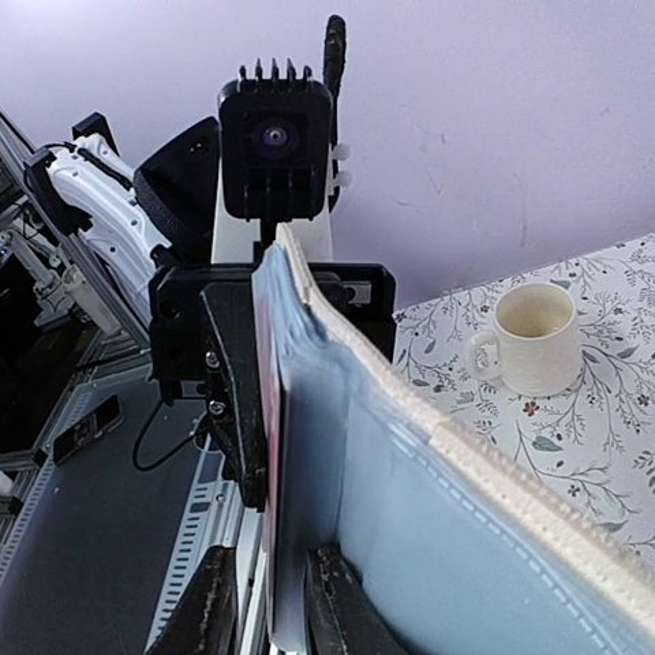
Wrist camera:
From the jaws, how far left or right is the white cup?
26.4 cm right

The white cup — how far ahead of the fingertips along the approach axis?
29.0 cm

